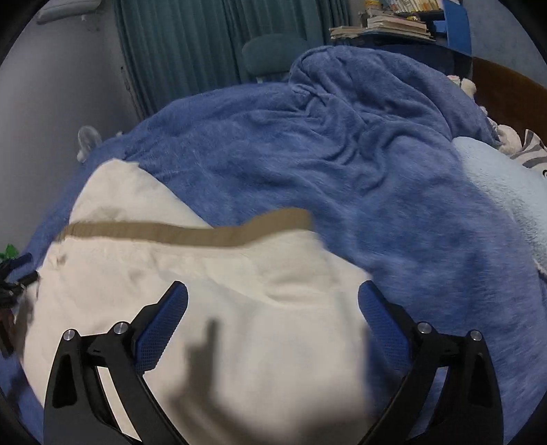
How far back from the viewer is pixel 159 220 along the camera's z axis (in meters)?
0.20

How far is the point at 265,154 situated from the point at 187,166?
180 mm

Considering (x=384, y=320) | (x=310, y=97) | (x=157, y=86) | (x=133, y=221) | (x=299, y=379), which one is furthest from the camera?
(x=157, y=86)

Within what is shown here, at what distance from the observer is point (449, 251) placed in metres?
0.16

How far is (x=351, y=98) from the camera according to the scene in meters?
0.43

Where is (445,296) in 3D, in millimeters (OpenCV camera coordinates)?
(166, 70, 146)

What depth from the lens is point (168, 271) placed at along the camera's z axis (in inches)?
6.65

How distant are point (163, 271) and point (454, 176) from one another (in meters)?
0.37

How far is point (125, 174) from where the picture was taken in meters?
0.24

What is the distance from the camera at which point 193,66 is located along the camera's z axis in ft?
4.95

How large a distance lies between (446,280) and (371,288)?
0.13 metres

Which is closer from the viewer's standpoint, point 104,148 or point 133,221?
point 133,221

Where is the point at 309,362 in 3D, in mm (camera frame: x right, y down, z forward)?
(24, 91, 117)

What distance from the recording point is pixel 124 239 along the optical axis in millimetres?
188

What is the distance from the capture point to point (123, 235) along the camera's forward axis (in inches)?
7.51

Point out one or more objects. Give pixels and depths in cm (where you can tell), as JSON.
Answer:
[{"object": "blue blanket", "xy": [360, 178], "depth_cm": 31.0}, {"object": "pale blue pillow", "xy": [508, 192]}]

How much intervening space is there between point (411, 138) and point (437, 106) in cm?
17.5

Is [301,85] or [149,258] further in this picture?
[301,85]
